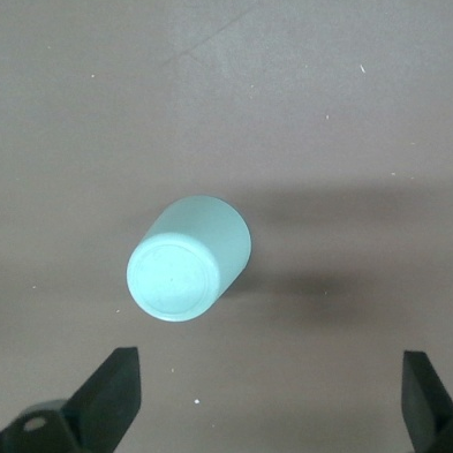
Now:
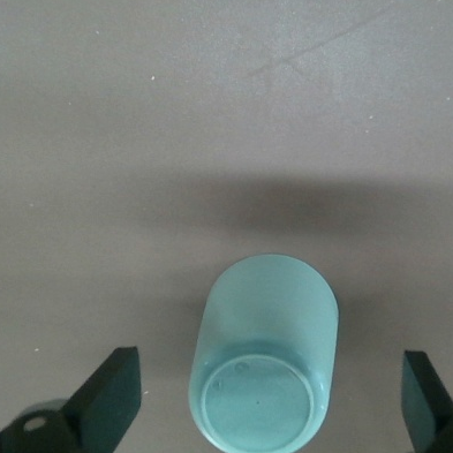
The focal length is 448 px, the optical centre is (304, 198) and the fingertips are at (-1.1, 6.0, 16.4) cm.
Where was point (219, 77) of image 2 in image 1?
[139, 70]
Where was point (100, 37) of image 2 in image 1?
[52, 51]
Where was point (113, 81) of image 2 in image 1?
[64, 81]
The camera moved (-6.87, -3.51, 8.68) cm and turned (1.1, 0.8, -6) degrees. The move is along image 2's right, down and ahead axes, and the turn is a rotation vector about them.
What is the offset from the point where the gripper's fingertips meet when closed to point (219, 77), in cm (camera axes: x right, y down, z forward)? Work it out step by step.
Same point in image 1: (139, 70)
Lens distortion: small
Corrected for the turn = (139, 70) rotated by (-1.1, -0.8, 6) degrees = (147, 62)
Shift in x = 147 − 219 = -72 px
Pixels from centre = 147 − 304 = -157 px
Depth = (focal length × move right − pixels from centre × move ahead) / shift = (448 × (-6.87) − (-157) × 8.68) / (-72) = (-3077.76 − (-1362.76)) / (-72) = -1715 / (-72) = 23.8 cm
Right of the camera = (x − centre x) × depth / focal length = (219 − 304) × 23.8 / 448 = -4.5 cm
Down from the camera = (y − centre y) × depth / focal length = (77 − 198) × 23.8 / 448 = -6.4 cm
From the fingertips = (right, down, depth) − fingertips = (-4.5, -6.4, 23.8) − (-1.1, 6.0, 16.4) = (-3.4, -12.4, 7.4) cm
Is that point where the fingertips would close? no
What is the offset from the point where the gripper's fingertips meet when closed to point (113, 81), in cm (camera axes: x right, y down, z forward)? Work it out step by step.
Same point in image 1: (64, 81)
Lens distortion: small
Corrected for the turn = (64, 81) rotated by (-1.1, -0.8, 6) degrees = (70, 65)
Shift in x = 70 − 113 = -43 px
Pixels from centre = 70 − 304 = -234 px
Depth = (focal length × move right − pixels from centre × move ahead) / shift = (448 × (-6.87) − (-234) × 8.68) / (-43) = (-3077.76 − (-2031.12)) / (-43) = -1046.64 / (-43) = 24.3 cm
Right of the camera ≈ -10.5 cm
Down from the camera ≈ -6.5 cm
From the fingertips = (right, down, depth) − fingertips = (-10.5, -6.5, 24.3) − (-1.1, 6.0, 16.4) = (-9.4, -12.5, 7.9) cm
Is that point where the fingertips would close? no
